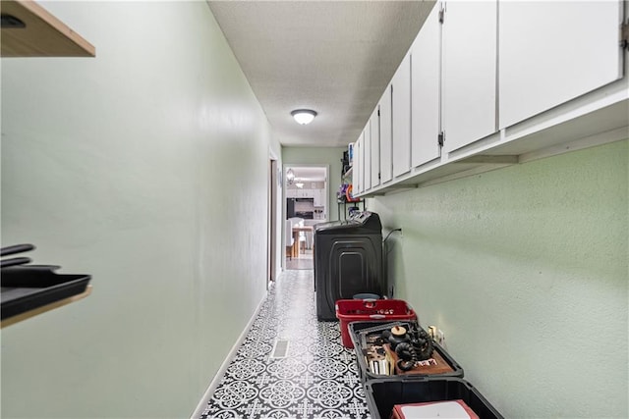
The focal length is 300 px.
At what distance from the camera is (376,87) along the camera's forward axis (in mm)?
2961

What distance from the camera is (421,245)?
2.17 meters

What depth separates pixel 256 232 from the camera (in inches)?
131

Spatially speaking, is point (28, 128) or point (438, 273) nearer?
point (28, 128)

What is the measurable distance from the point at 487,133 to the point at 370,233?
2157mm

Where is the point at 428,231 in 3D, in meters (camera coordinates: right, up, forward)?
(0.78, -0.15, 2.05)

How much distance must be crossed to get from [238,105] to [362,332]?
2032mm

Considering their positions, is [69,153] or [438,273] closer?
[69,153]

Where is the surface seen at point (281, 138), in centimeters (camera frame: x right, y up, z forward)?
(-56, 121, 514)

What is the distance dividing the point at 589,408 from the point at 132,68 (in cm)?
177

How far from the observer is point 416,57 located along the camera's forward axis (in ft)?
4.80

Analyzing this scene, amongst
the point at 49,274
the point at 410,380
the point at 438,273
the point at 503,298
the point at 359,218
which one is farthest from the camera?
the point at 359,218

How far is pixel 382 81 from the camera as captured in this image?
2.83 metres

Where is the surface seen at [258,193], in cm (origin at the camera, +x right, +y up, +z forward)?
(-66, 19, 354)

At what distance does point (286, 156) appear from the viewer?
5.79 metres

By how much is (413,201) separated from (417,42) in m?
1.23

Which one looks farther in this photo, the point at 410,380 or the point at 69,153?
the point at 410,380

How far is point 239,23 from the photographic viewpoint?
1961mm

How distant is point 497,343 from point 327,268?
186 centimetres

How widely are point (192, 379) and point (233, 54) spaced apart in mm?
2243

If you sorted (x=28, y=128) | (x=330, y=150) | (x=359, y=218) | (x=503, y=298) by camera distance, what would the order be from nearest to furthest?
1. (x=28, y=128)
2. (x=503, y=298)
3. (x=359, y=218)
4. (x=330, y=150)

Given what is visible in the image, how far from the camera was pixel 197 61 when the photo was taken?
1.65 metres

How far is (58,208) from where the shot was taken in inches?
30.9
